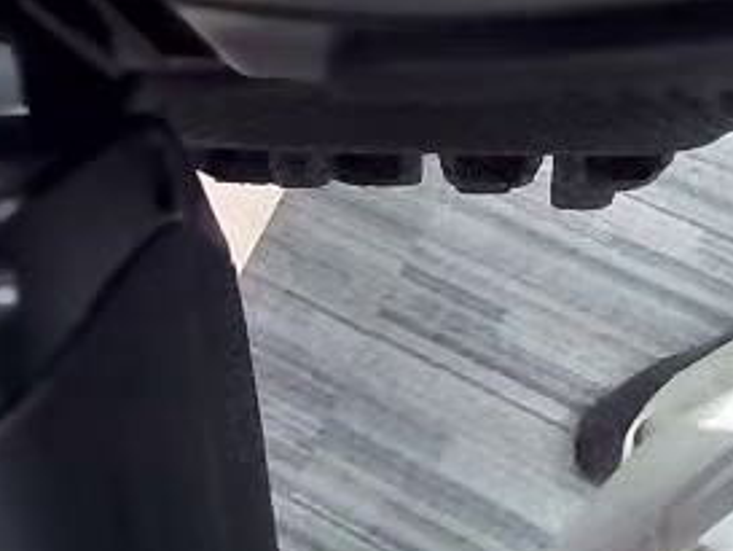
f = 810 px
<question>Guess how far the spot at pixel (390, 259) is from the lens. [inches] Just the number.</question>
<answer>24.0</answer>
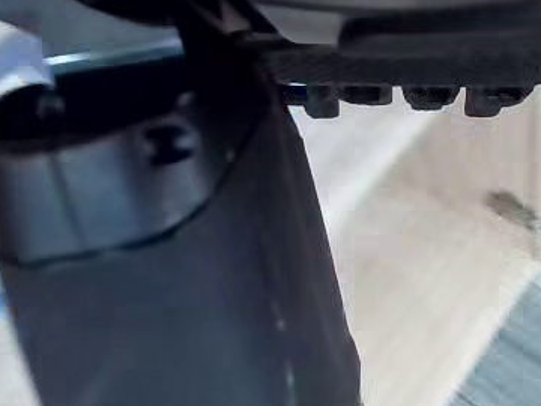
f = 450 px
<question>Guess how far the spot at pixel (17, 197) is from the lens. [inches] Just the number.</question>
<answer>1.8</answer>
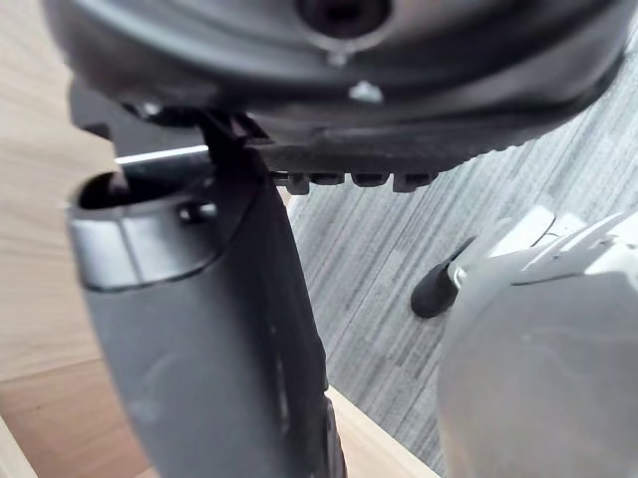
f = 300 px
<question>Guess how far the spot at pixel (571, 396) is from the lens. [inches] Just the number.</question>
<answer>3.8</answer>
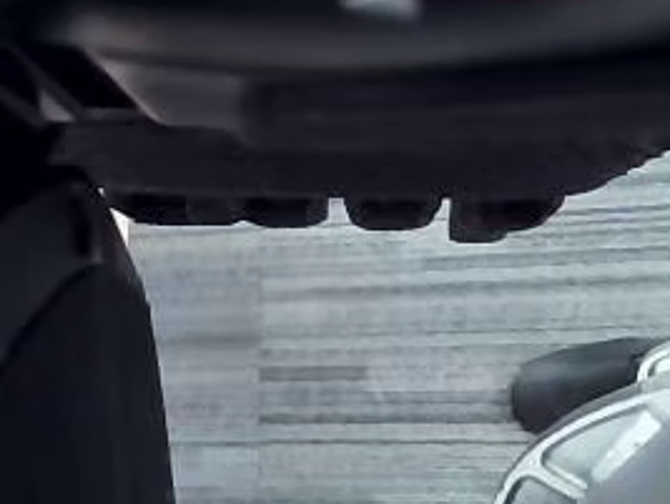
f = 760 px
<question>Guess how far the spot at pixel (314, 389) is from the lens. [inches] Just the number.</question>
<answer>22.6</answer>
